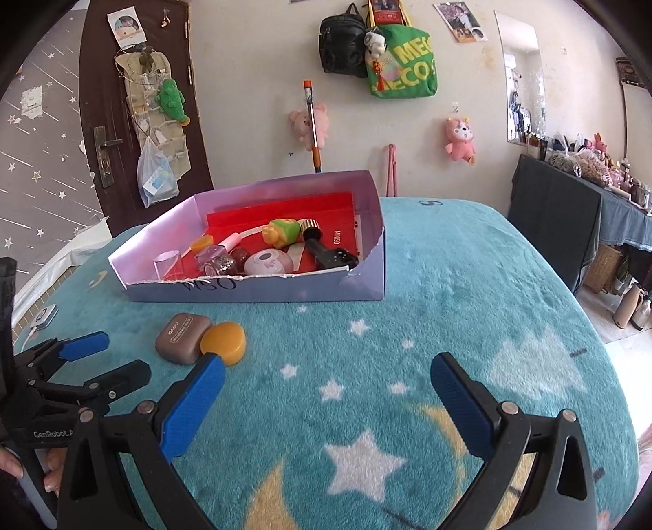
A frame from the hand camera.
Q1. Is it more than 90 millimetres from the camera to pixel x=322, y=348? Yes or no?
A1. Yes

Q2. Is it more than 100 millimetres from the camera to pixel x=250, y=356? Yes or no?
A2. Yes

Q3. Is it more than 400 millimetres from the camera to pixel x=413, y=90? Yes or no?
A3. Yes

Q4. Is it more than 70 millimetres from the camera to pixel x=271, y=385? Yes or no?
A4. Yes

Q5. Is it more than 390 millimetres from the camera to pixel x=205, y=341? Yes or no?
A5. No

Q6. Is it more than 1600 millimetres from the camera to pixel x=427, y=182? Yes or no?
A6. No

